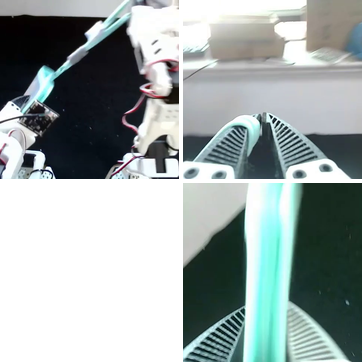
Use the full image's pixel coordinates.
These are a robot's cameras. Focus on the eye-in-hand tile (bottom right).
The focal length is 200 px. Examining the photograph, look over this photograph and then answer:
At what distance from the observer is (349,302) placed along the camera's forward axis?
286mm

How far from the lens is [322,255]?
0.336 metres

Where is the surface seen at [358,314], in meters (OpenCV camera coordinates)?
(0.118, 0.057, 0.274)

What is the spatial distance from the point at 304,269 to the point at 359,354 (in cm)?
15.3

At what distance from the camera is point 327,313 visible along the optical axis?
296 millimetres

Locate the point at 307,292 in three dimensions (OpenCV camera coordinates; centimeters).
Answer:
(5.7, 3.3, 32.7)

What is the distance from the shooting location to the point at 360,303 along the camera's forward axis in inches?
10.93

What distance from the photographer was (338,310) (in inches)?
11.40

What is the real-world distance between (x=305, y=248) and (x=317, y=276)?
60 millimetres

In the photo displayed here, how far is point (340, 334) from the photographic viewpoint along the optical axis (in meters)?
0.275

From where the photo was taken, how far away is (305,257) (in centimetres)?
35.3

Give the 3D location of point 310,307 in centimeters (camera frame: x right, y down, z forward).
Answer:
(6.0, 5.5, 31.5)

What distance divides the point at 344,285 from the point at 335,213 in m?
0.138

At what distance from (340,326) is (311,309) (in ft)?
0.168

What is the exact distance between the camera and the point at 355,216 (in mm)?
333

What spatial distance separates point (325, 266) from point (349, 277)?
0.140 ft

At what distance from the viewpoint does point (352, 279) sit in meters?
0.296

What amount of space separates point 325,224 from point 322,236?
0.023 meters
